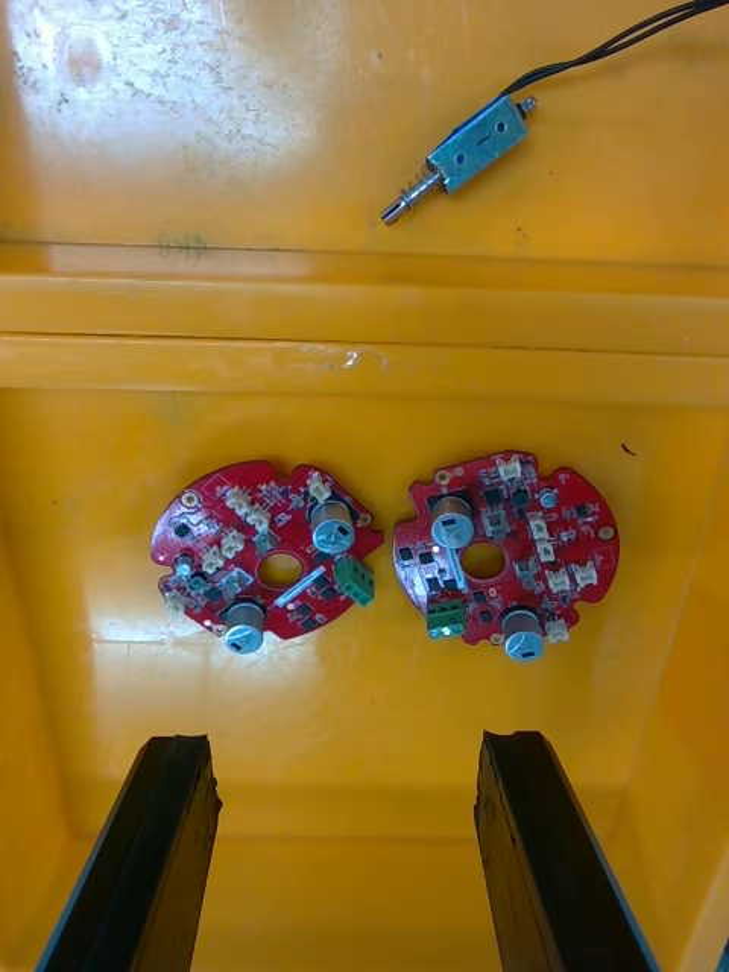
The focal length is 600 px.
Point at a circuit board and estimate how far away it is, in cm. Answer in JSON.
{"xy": [553, 544], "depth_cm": 24.0}
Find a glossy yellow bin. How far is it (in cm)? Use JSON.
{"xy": [183, 240], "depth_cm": 21.0}
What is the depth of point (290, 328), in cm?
15.9
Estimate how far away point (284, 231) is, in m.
0.209
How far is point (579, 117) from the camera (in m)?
0.195
